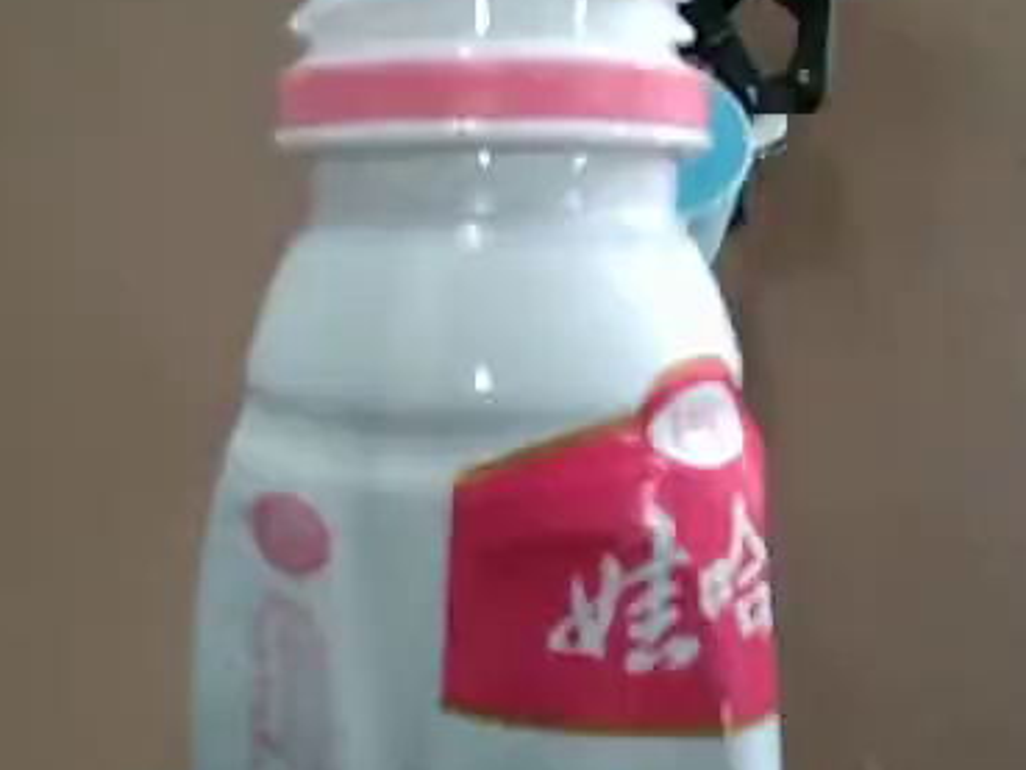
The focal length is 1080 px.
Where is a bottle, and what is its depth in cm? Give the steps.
Location: (346, 585)
Opposite edges: (221, 469), (763, 469)
Size in the image = 763 - 221 = 542 px
Actual size ≈ 4.6 cm
Depth = focal length · actual size / size in the image = 1080 · 4.6 / 542 = 9.2 cm
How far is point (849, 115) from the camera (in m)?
0.481
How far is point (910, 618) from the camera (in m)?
0.351
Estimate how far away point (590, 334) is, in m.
0.086
